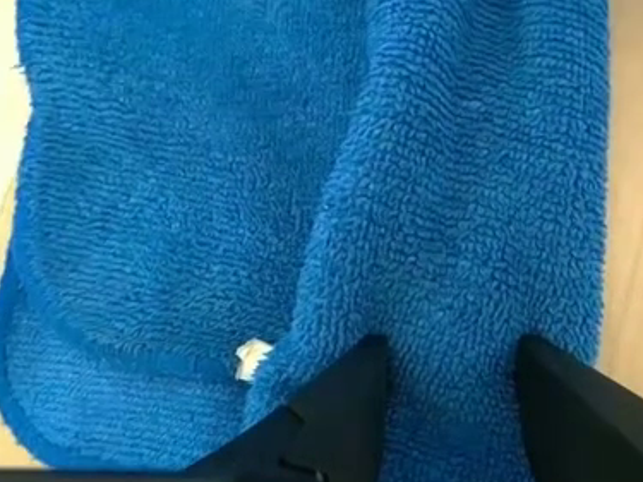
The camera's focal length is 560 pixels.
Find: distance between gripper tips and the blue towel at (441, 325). approx 1.5 centimeters
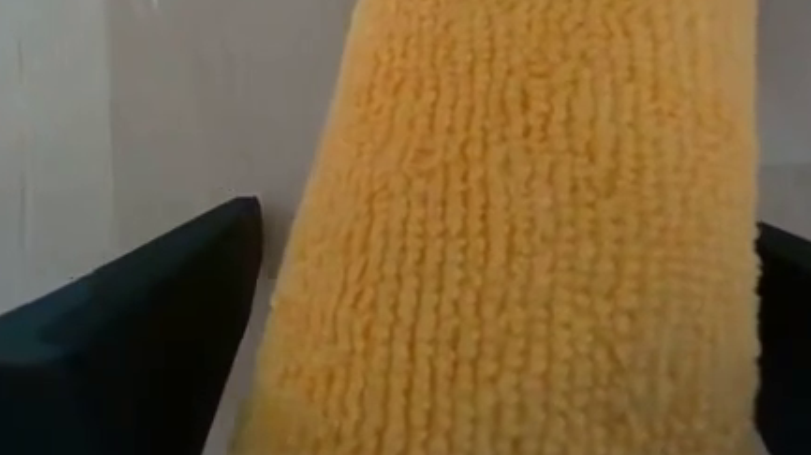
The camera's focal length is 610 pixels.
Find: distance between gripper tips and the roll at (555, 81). approx 4.5 centimeters
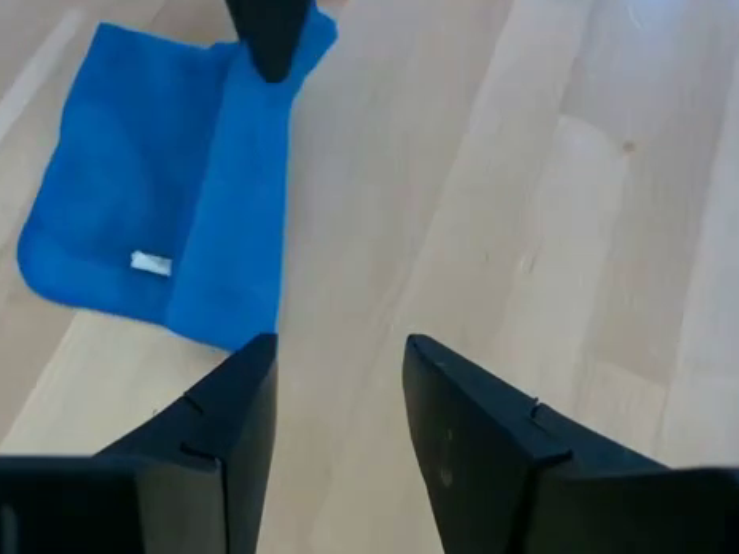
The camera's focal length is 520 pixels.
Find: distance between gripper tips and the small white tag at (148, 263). approx 15.9 centimeters
